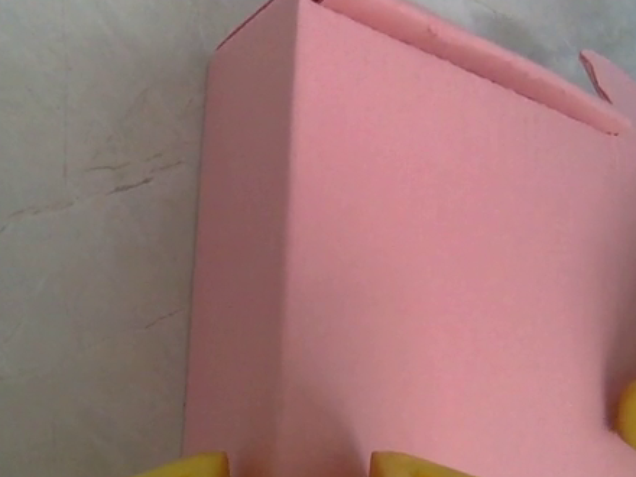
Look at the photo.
the box at [447, 253] camera depth:
11.1 centimeters
range to the spot at [203, 435]:
10.4 centimeters
farther from viewpoint the spot at [0, 184] vs the spot at [623, 314]:
the spot at [623, 314]
measured depth of the spot at [573, 467]:
13.1 centimeters
the spot at [401, 107] depth from viewpoint:
10.7 centimeters
depth at the spot at [265, 351]:
9.0 centimeters
measured depth of the spot at [80, 236]:
10.5 centimeters
